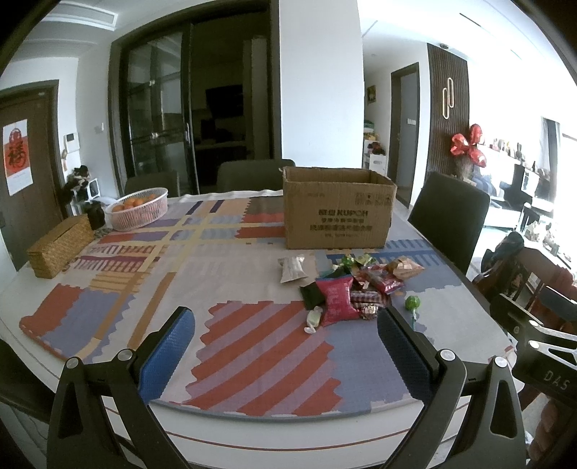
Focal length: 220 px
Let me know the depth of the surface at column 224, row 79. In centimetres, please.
138.2 centimetres.
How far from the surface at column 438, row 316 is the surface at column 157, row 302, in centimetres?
47.9 centimetres.
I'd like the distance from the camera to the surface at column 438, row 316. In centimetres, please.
28.9 centimetres.
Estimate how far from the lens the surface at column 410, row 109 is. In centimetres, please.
251.4 centimetres.
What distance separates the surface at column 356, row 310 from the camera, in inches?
11.8 inches.
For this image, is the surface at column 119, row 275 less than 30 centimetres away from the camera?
No.
